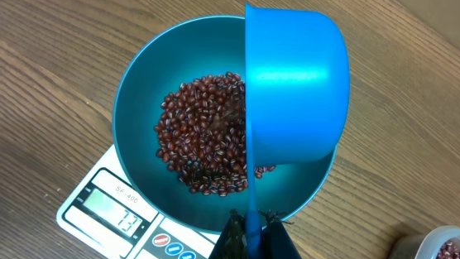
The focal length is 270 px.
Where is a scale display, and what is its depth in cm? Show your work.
Location: (100, 203)
Edges: (89, 196), (135, 228)
Span in pixels = sqrt((135 - 89)^2 + (228 - 196)^2) = 56 px
Real span ≈ 5.1 cm
Distance from the camera = focal length * real span / span in pixels = 270 * 5.1 / 56 = 24.6 cm
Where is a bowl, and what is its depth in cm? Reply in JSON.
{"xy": [197, 50], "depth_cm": 23.5}
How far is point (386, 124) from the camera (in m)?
0.351
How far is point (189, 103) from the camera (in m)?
0.248
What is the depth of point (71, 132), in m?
0.264
